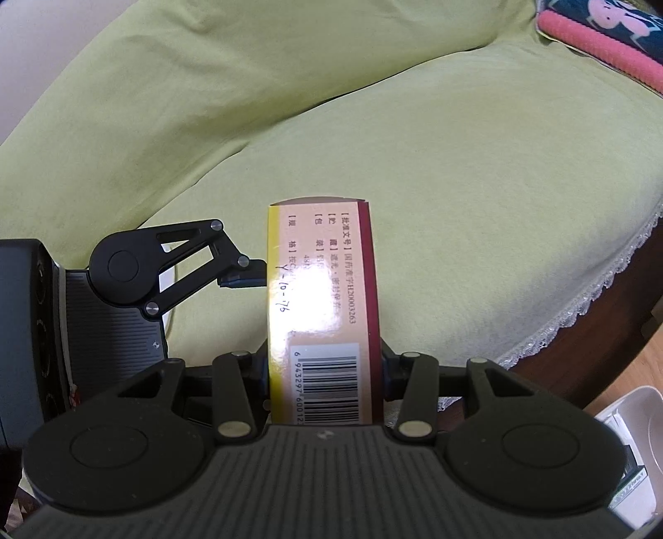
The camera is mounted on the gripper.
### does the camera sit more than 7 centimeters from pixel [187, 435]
No

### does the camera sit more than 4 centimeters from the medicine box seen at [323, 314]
Yes

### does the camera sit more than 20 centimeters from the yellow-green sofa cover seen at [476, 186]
Yes

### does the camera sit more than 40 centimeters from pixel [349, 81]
Yes

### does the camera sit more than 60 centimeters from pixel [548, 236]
No

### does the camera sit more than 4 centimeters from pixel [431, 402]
Yes

